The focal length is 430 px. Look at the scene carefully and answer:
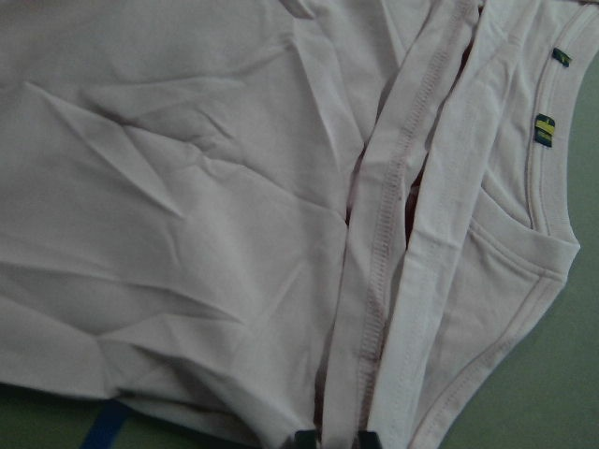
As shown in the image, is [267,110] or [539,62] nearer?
[267,110]

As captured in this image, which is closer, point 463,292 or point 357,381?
point 357,381

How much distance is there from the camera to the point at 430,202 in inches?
8.33

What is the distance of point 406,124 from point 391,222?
52 mm

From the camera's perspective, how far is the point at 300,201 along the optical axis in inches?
7.80

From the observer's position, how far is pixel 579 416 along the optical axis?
20.8 cm

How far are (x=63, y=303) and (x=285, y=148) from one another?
0.113 meters

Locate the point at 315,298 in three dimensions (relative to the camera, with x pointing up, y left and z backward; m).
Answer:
(-0.034, -0.007, -0.191)

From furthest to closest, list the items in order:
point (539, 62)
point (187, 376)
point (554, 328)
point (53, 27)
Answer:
1. point (539, 62)
2. point (554, 328)
3. point (53, 27)
4. point (187, 376)

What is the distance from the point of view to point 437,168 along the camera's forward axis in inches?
8.51

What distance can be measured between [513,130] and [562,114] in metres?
0.036

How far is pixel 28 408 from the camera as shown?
0.160m

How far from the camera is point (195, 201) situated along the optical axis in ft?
0.615

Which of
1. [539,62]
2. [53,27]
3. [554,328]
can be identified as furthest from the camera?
[539,62]

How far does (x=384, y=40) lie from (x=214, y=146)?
0.350ft

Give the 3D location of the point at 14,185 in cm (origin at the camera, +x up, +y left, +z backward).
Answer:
(1.5, 11.5, -17.3)

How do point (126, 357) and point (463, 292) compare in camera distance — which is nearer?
point (126, 357)

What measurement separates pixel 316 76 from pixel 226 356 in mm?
137

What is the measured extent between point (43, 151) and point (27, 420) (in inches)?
4.12

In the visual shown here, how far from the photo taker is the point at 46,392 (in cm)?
16.1

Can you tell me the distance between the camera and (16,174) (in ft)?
0.570

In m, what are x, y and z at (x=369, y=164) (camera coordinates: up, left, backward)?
(0.028, -0.033, -0.209)

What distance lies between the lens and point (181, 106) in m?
0.195
